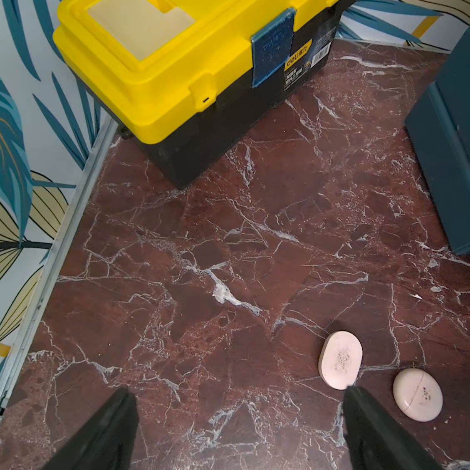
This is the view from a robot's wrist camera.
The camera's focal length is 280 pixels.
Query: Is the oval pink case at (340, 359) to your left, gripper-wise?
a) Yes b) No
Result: b
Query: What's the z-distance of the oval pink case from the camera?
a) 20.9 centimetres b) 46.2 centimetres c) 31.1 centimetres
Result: c
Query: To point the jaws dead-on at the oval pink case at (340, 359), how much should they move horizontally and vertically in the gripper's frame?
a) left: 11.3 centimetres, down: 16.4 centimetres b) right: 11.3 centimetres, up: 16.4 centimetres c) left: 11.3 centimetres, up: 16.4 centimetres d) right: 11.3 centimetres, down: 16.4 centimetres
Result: d
